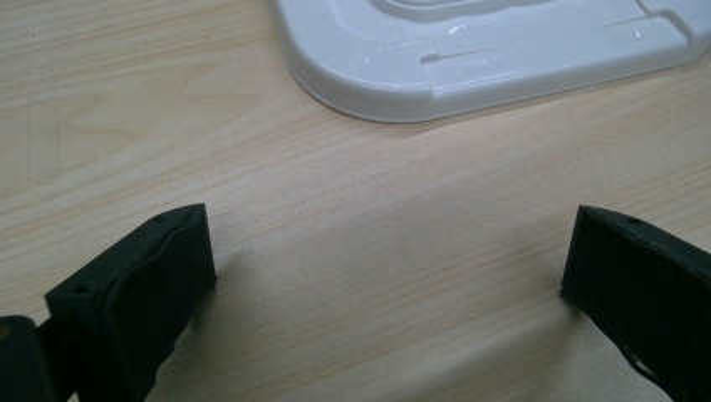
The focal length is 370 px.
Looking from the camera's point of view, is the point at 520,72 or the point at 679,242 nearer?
the point at 679,242

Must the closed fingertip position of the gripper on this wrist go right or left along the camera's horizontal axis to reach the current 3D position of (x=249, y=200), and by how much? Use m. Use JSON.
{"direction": "left", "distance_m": 0.041}

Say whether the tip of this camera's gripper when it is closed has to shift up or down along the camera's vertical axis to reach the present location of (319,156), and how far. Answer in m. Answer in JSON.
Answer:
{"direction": "up", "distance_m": 0.022}

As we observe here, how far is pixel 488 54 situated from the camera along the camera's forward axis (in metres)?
0.120

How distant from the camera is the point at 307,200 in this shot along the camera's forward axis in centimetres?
10.8

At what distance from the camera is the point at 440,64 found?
11.7 centimetres

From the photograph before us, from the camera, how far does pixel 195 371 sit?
0.088 meters

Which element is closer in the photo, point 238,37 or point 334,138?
point 334,138

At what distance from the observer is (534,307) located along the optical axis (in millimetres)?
94

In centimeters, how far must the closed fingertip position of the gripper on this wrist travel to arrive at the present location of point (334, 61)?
5.5

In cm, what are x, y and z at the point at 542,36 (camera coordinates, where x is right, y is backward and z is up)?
(6.5, -12.5, 5.7)

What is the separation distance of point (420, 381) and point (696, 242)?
87 millimetres

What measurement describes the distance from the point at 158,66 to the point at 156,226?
0.284 ft

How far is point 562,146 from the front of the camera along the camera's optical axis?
0.380ft

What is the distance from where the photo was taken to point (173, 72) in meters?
0.132

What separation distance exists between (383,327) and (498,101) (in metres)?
0.082

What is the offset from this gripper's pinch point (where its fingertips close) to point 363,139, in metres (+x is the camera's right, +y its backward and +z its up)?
(-0.007, -0.004, 0.027)

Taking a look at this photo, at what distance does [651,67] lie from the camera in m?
0.127

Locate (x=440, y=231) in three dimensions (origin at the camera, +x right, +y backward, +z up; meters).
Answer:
(0.024, -0.103, -0.009)

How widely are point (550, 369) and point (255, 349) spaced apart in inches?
2.85

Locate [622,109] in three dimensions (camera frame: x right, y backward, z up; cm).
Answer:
(9.0, -12.2, 3.1)

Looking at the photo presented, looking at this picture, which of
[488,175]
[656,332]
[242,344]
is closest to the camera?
[656,332]

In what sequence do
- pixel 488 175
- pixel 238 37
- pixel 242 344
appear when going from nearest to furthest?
pixel 242 344, pixel 488 175, pixel 238 37

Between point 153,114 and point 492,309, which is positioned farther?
point 153,114

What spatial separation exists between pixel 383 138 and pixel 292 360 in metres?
0.071

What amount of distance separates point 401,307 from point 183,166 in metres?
0.079

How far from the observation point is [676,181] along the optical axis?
11.0 cm
